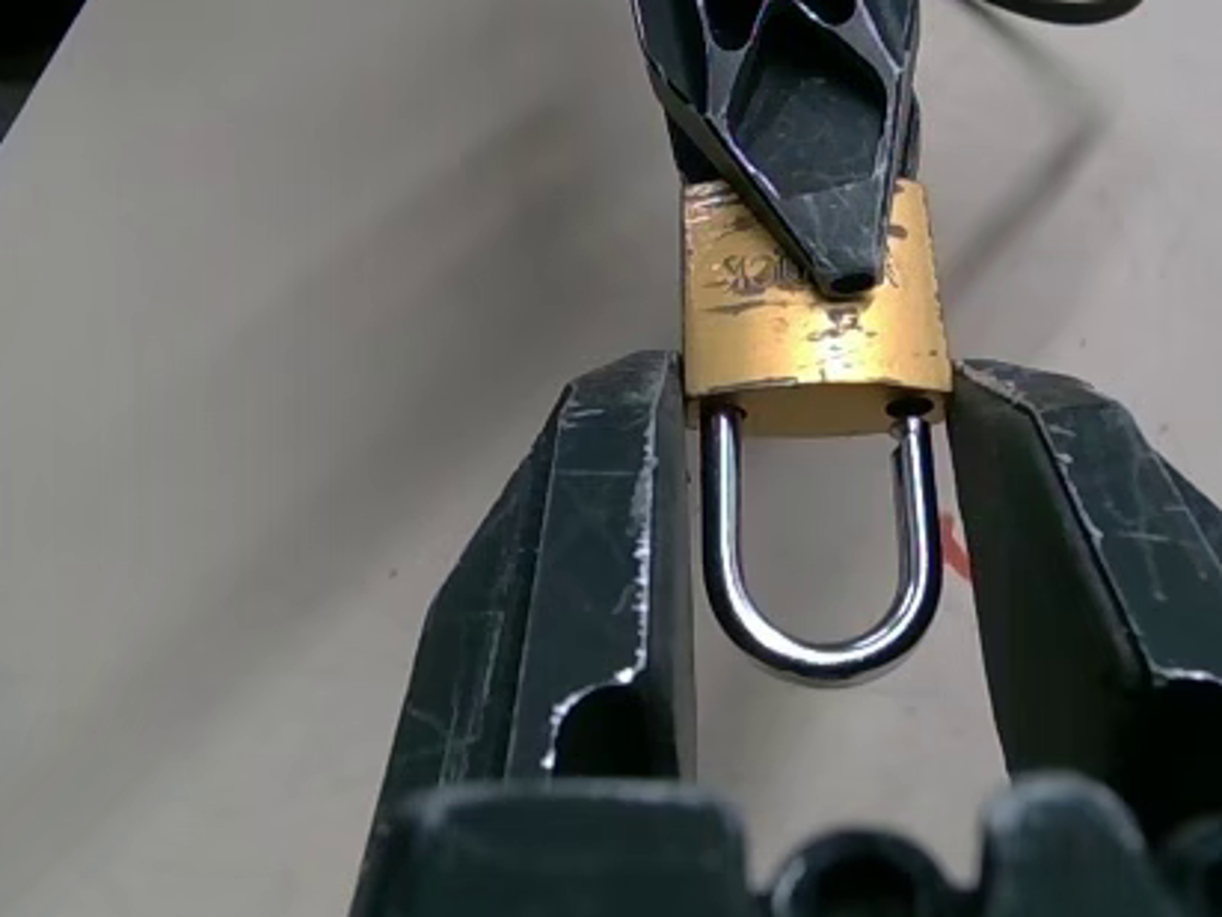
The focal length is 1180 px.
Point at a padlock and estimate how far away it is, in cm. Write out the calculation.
Position in the image: (787, 357)
Opposite edges: (702, 435), (930, 432)
Size in the image = √((930 − 702)² + (435 − 432)²) = 228 px
True size ≈ 2.0 cm
Distance from the camera = focal length × true size / size in the image = 1180 × 2.0 / 228 = 10.4 cm
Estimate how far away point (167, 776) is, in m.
0.158
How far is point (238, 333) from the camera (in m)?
0.200
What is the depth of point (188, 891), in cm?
15.0
